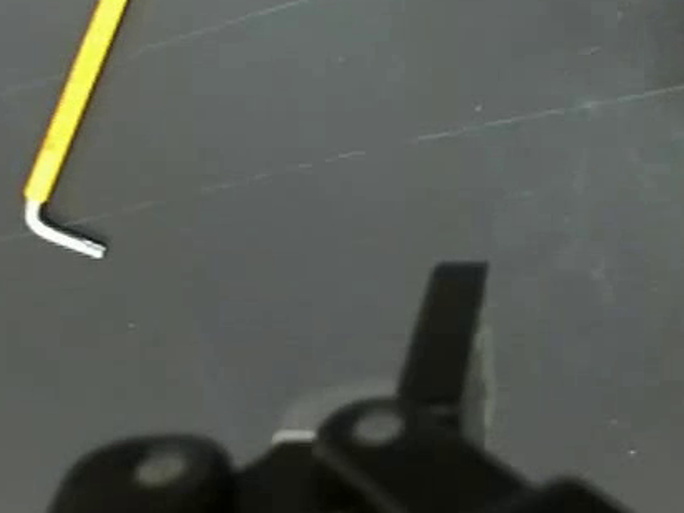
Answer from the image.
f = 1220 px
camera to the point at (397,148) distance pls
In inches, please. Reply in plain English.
Close to 18.8in.
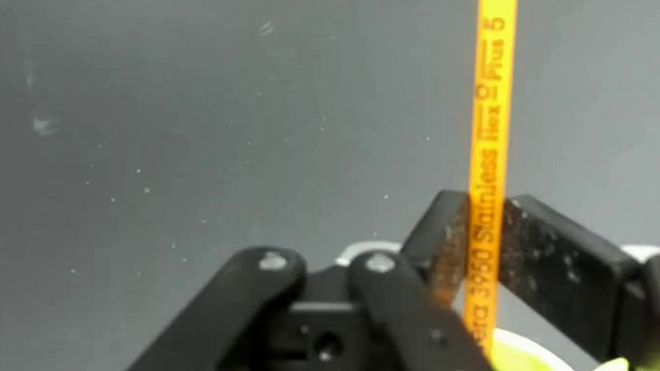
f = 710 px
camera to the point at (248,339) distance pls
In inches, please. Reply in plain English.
Close to 4.2in.
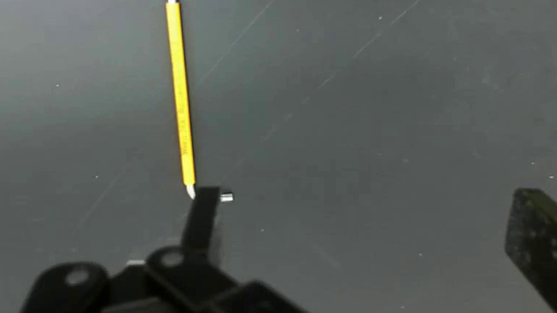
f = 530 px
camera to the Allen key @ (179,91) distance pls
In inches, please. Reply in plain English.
Close to 14.3in.
